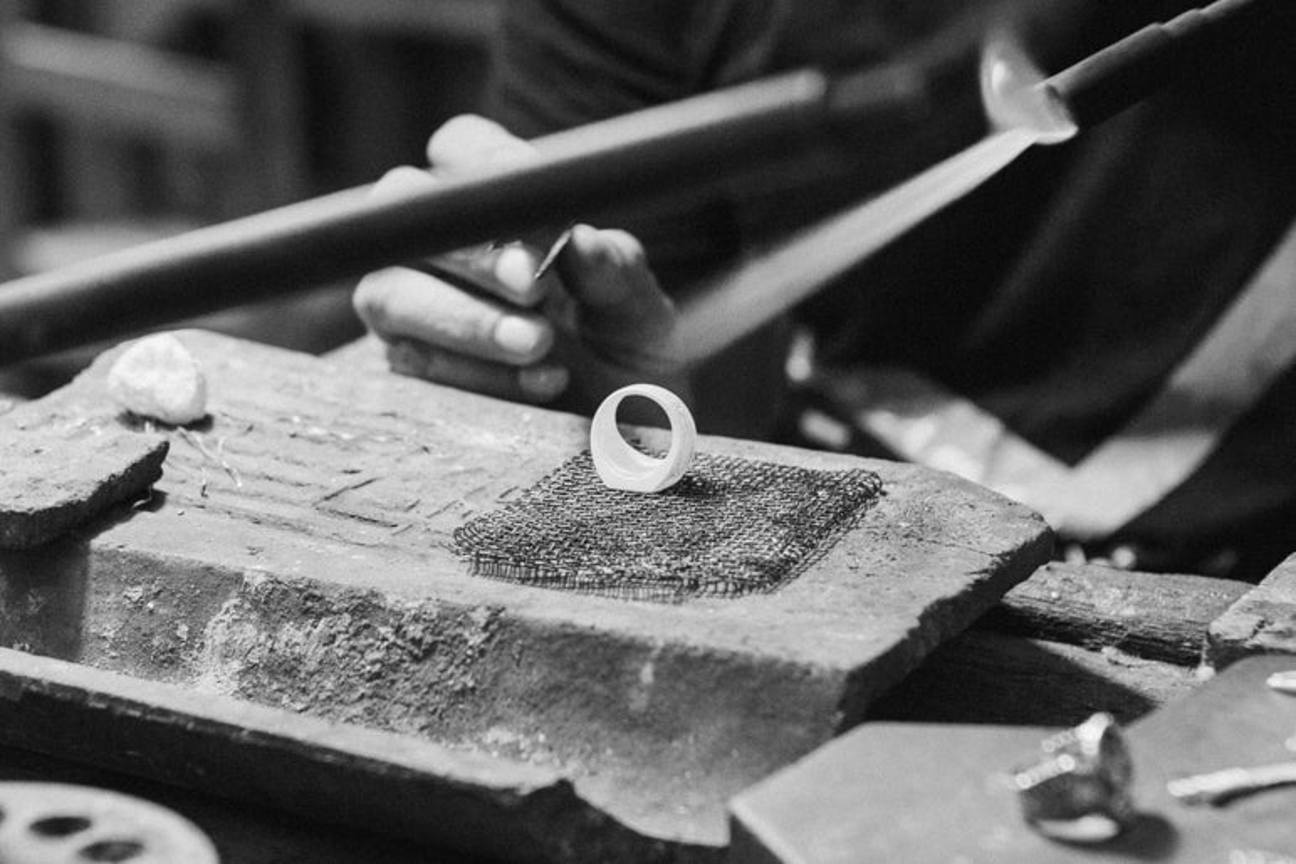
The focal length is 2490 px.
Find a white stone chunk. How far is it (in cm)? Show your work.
Location: (160, 381)
Edge pixels: (118, 358), (205, 406)
Size in the image = √((205 − 118)² + (406 − 358)²) = 99 px
Real size ≈ 2.7 cm
Distance from the camera = focal length × real size / size in the image = 2490 × 2.7 / 99 = 67.9 cm
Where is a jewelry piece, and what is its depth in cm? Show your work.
Location: (1080, 784)
Edge pixels: (1050, 836), (1115, 722)
Size in the image = √((1115 − 1050)² + (836 − 722)²) = 131 px
Real size ≈ 2.5 cm
Distance from the camera = focal length × real size / size in the image = 2490 × 2.5 / 131 = 47.5 cm
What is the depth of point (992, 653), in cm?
60.1
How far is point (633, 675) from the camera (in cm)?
53.5
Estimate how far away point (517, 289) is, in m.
0.706
